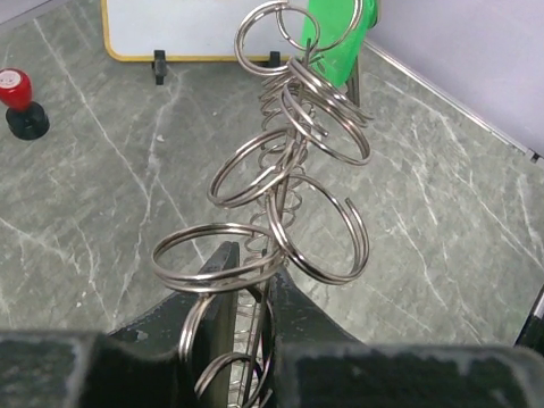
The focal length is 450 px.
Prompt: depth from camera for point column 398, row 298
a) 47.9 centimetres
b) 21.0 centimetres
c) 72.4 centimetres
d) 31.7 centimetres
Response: a)

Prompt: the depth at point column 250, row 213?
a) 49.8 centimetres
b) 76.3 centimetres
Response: a)

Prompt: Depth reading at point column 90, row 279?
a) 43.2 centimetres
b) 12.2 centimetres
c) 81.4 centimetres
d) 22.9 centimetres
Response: a)

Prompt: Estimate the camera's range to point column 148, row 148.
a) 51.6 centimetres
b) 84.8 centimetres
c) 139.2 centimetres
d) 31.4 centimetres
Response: a)

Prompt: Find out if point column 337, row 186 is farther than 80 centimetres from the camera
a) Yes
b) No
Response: b)

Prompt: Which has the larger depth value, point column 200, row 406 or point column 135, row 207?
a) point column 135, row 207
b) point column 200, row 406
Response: a)

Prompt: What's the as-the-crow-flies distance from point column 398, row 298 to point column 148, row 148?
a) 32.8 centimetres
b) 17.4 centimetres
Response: a)

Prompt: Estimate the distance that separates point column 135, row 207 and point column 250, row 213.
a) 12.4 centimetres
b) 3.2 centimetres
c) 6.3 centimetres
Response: a)

